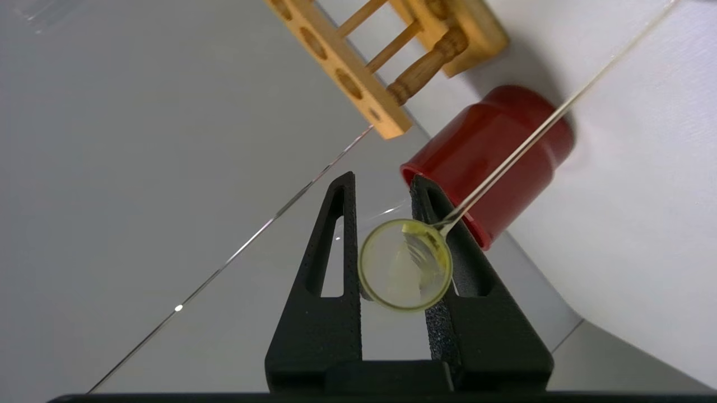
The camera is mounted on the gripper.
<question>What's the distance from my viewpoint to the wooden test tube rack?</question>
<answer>22.0cm</answer>
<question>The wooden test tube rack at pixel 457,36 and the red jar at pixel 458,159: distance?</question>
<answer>7.5cm</answer>
